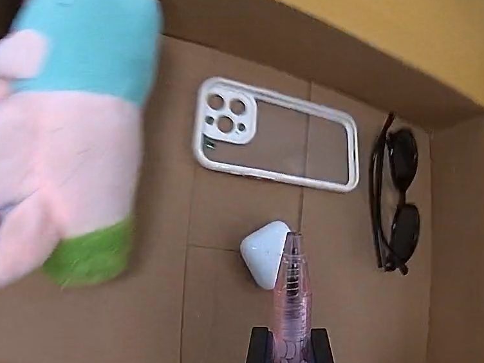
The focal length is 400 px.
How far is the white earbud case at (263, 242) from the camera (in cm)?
29.2
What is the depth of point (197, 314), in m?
0.270
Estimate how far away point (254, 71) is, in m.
0.322
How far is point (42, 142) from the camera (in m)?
0.156
